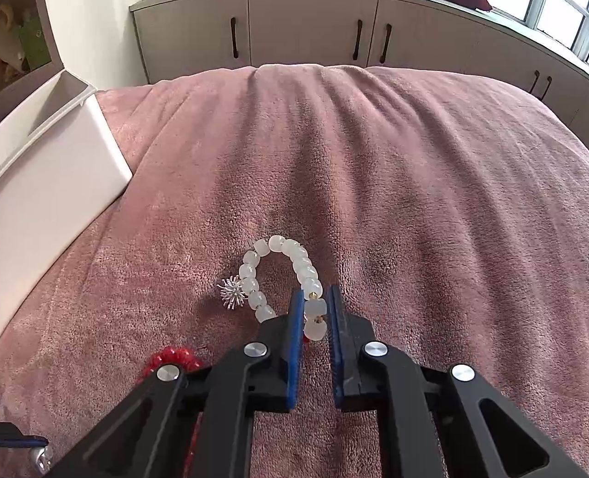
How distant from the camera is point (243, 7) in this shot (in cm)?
56.2

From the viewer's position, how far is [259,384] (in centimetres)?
7.2

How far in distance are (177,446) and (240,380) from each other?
28 millimetres

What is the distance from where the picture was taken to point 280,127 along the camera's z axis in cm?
23.5

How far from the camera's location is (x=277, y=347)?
0.087 metres

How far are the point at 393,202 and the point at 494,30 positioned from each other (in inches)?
35.16

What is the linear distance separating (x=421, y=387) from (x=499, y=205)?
170 mm

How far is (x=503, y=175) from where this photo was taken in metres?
0.182

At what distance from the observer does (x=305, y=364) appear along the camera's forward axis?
5.31 inches

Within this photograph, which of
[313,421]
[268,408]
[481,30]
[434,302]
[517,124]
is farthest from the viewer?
[481,30]

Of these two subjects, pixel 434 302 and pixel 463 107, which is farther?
pixel 463 107

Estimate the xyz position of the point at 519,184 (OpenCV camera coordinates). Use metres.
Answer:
(0.186, -0.043, 0.176)

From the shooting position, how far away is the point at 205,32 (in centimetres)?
61.9

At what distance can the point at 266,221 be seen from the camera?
0.187 m

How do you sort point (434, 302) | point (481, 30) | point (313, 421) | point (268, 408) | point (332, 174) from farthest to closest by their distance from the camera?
point (481, 30)
point (332, 174)
point (434, 302)
point (313, 421)
point (268, 408)

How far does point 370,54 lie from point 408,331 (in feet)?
2.681

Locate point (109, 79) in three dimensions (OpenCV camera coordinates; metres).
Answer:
(-0.500, -0.405, 0.534)

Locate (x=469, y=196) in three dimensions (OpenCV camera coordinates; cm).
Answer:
(12.7, -3.0, 17.5)

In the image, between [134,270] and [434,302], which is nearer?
[434,302]

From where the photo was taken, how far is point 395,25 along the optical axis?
588 mm

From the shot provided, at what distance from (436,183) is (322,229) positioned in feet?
0.306

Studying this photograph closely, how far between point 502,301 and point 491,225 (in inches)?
2.16
